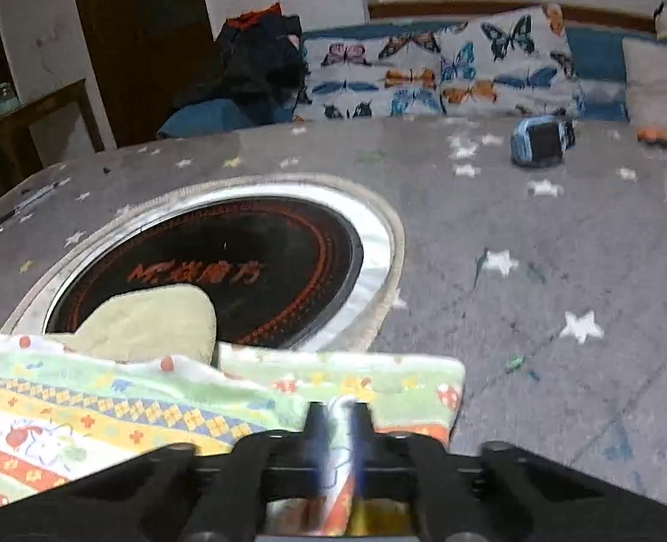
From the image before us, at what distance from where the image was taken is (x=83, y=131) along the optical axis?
2535mm

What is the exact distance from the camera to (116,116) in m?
2.471

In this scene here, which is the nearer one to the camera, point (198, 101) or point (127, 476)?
point (127, 476)

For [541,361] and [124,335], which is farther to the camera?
[124,335]

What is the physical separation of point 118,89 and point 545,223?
9.140 ft

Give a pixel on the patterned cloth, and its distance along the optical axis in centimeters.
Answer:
[108,418], 17.2 centimeters

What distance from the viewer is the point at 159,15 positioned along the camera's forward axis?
2.088 meters

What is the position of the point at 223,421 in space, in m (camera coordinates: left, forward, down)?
(0.041, 0.157, 0.056)

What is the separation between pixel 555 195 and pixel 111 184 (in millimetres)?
502

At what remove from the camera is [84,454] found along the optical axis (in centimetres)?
15.0

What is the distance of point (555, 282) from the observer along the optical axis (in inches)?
9.16

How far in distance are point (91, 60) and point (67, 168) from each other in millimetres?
2190

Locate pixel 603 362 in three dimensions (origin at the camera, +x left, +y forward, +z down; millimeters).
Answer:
(-127, 179, 41)

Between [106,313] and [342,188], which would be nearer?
[106,313]

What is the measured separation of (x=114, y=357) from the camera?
0.221 m

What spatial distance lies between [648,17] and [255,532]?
2.619m

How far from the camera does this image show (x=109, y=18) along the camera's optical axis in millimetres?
2127

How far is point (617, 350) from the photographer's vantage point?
183 mm
